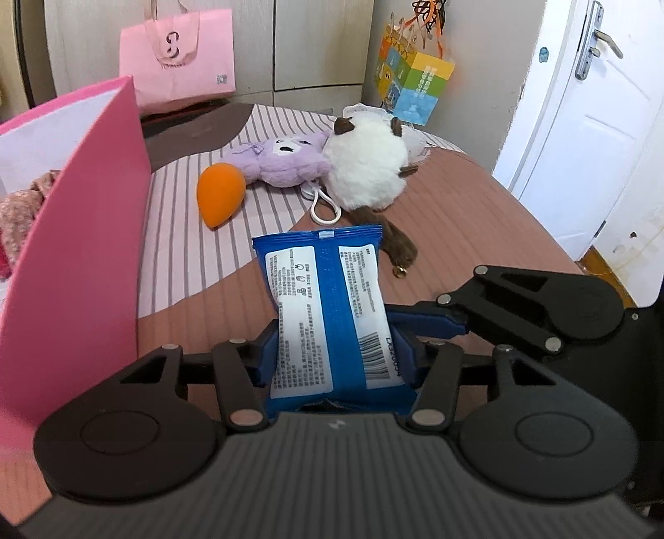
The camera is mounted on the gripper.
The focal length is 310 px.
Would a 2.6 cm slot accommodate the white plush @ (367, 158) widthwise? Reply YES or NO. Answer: NO
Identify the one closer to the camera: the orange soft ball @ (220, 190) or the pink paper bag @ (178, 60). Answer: the orange soft ball
